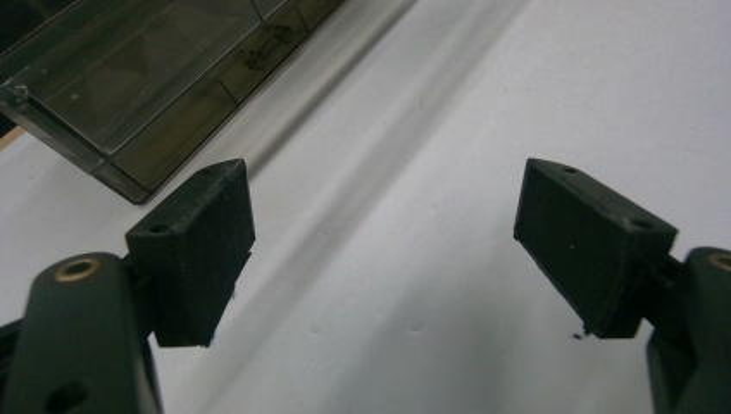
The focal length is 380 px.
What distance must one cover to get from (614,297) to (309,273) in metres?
0.10

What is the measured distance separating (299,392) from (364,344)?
2.7 cm

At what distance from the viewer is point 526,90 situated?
168 millimetres

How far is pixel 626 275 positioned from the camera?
0.225 feet

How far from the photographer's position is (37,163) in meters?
0.28

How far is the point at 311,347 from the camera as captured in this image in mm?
131

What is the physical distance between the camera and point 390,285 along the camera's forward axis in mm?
135

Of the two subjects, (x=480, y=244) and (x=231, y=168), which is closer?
(x=231, y=168)

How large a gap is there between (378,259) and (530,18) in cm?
15.3

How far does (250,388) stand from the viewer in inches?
5.09

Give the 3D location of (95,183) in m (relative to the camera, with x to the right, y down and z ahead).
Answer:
(-0.173, -0.015, 0.237)

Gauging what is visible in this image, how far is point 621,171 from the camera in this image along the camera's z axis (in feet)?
0.44

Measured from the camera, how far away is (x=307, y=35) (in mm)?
255

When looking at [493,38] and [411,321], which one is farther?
[493,38]

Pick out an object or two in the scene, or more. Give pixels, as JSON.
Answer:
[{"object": "box", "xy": [130, 76]}]

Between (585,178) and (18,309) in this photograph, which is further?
(18,309)

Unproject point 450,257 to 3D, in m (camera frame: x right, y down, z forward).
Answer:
(0.030, 0.018, 0.134)

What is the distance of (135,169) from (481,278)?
181 mm
